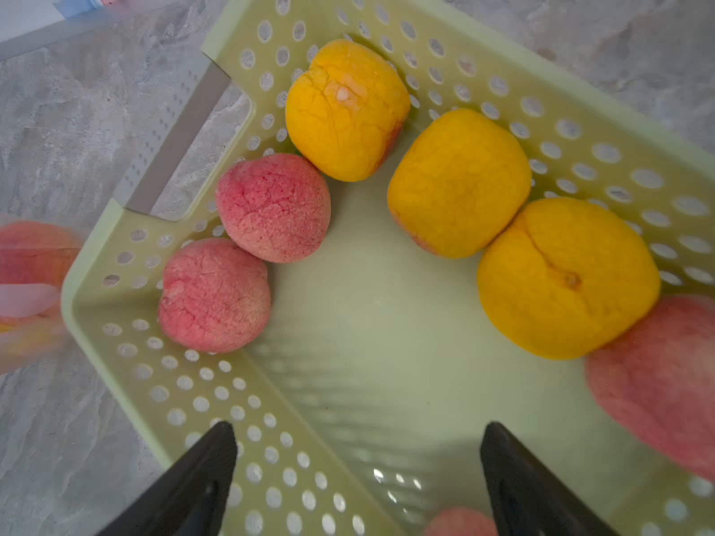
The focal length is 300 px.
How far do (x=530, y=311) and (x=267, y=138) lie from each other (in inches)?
6.79

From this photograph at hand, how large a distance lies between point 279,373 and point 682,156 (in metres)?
0.227

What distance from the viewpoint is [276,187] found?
6.55 inches

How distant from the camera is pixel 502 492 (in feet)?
0.271

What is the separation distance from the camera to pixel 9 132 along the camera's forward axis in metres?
0.314

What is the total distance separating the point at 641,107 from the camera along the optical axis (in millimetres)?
170

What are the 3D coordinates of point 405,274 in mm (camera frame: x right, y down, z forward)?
(32, 4, 200)

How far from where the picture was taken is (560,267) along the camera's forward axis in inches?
4.85

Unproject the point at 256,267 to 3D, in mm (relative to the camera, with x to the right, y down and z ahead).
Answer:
(-63, 0, 189)

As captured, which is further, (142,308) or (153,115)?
(153,115)

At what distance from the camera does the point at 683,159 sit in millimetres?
94

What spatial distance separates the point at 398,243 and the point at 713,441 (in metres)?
0.159

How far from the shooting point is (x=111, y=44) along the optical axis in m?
0.285

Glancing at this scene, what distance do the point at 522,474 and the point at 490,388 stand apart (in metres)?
0.121

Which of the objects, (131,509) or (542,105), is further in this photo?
(542,105)

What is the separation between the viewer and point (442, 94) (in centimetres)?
14.8

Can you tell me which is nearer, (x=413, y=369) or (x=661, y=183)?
(x=661, y=183)

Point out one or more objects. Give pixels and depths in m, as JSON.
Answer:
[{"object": "green basket", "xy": [136, 371], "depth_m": 0.163}]
